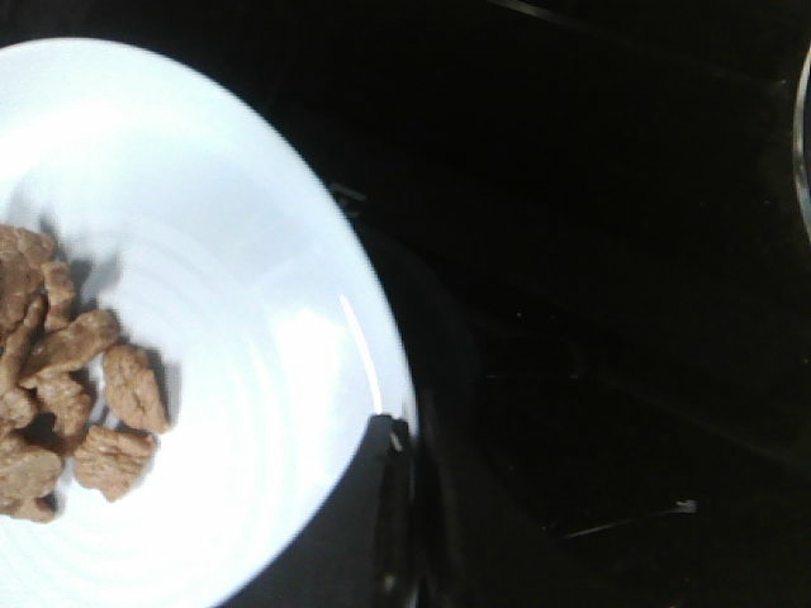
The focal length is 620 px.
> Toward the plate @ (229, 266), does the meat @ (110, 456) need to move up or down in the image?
up
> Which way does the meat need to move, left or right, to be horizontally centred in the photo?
right
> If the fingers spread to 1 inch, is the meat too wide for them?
no
